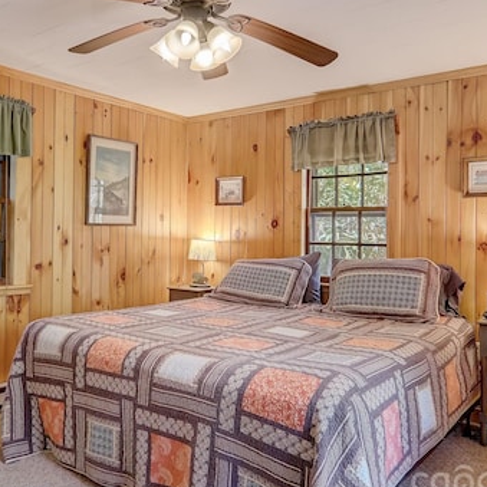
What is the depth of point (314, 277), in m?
3.699
